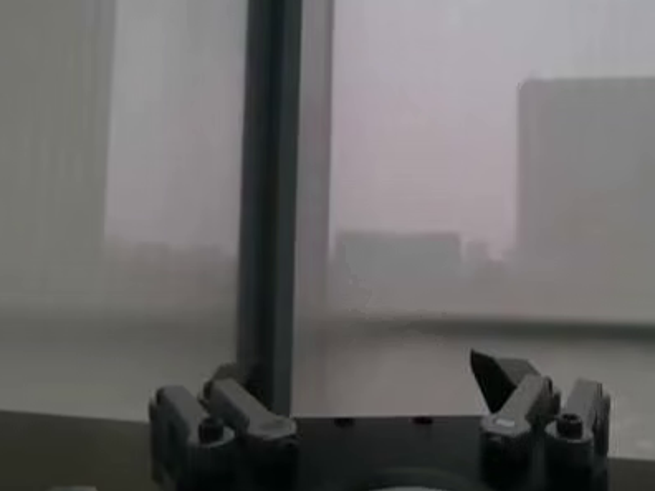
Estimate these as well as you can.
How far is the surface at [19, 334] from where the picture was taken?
1025 millimetres
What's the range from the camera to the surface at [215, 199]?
1013 millimetres
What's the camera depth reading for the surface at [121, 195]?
1029 millimetres
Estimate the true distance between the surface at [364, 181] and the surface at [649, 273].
499 millimetres
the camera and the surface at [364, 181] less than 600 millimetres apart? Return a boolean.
False
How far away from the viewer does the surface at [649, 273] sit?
871 millimetres
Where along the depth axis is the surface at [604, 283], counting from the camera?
881 millimetres
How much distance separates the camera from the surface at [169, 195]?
1023 millimetres
